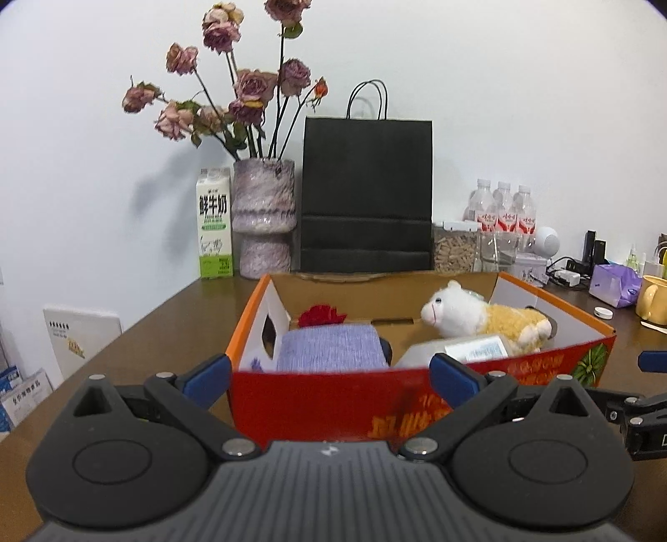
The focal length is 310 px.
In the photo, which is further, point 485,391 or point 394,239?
point 394,239

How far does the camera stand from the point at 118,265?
0.74m

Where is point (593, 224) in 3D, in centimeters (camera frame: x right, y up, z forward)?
(79.6, 16.6, 68.3)

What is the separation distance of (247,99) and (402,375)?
0.48 meters

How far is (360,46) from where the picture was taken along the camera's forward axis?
23.30 inches

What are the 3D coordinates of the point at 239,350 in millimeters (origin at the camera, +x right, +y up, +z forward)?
(-59, -46, 193)

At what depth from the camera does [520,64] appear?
576mm

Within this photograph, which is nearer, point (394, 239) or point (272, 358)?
point (272, 358)

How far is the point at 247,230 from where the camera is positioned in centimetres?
58.7

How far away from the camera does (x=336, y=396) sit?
0.17 meters

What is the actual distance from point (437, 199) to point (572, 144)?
0.49 m

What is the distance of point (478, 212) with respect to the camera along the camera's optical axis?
645 millimetres

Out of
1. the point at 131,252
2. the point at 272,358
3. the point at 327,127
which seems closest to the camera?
the point at 272,358

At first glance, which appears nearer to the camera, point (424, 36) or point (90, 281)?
point (424, 36)

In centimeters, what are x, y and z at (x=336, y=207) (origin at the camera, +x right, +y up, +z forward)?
(1.0, 13.9, 58.9)

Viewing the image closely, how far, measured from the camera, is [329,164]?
1.875ft

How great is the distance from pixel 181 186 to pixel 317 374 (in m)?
0.69

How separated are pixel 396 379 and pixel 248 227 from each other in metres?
0.49

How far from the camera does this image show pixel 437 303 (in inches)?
11.83

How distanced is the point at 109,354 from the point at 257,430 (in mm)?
252

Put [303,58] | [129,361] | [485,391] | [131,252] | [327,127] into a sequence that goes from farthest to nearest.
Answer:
[131,252], [303,58], [327,127], [129,361], [485,391]

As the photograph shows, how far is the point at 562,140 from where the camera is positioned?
626 mm

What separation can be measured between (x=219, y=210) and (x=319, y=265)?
0.789 feet
